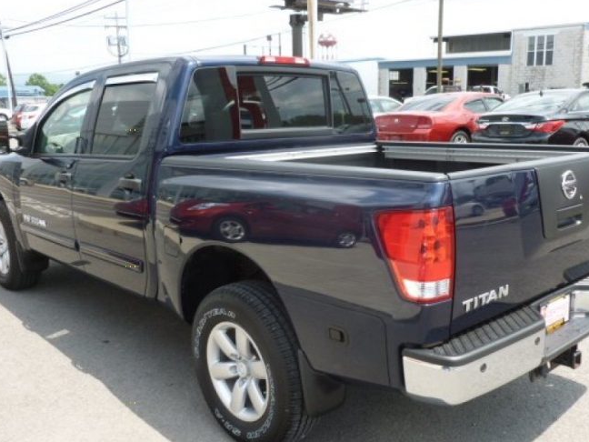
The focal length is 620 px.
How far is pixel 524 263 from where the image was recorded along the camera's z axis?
2.63 m

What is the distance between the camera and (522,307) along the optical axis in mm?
2676

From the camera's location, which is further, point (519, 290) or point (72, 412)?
point (72, 412)

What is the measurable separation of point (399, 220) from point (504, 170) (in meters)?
0.56

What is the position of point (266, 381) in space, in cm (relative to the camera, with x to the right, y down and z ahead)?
(-13, 74, 285)

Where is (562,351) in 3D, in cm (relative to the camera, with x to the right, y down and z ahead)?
(119, 58, 273)

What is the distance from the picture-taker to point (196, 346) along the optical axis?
3231 millimetres

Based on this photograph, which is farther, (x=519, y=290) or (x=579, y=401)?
(x=579, y=401)

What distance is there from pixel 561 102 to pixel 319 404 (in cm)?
1000

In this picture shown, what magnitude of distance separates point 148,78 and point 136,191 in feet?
2.30

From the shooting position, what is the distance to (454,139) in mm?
13164

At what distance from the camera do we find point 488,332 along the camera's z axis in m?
2.45

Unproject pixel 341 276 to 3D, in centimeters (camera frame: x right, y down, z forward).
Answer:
(18, 22, 244)

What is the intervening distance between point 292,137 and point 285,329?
1766 mm

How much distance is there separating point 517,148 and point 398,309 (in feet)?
6.05

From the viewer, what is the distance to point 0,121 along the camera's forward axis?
495cm

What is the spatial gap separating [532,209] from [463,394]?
85 centimetres

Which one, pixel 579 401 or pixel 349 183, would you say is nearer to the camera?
pixel 349 183

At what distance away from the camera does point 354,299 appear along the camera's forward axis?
7.93ft

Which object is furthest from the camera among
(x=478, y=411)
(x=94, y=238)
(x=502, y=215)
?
(x=94, y=238)

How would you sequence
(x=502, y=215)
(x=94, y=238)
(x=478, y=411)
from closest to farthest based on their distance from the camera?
(x=502, y=215)
(x=478, y=411)
(x=94, y=238)

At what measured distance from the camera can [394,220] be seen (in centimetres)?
228

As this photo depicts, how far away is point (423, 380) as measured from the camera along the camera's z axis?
226 cm
